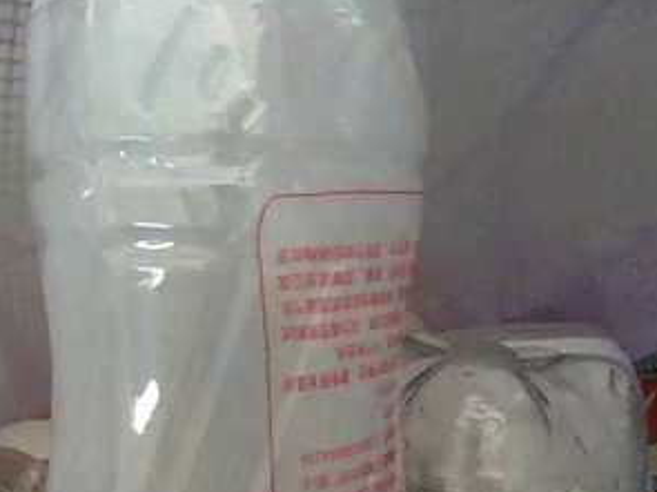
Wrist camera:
Q: i need the depth for the surface at (453, 101)
Reply in plain English.
A: The camera is 17.3 cm from the surface at (453, 101).
Q: Need the closer of the surface at (548, 81) and the surface at (618, 301) to the camera. Reply in plain English.
A: the surface at (548, 81)
Q: How far is the surface at (644, 176) from where the picture was taken? Reply in plain English.
A: 18.3 cm or so.
Q: Next, the distance between the surface at (12, 181) and the surface at (450, 112). Reply in plain English.
A: My estimate is 8.6 cm.
Q: What's the depth to the surface at (450, 112)? Reply in plain English.
A: 17.7 cm from the camera.
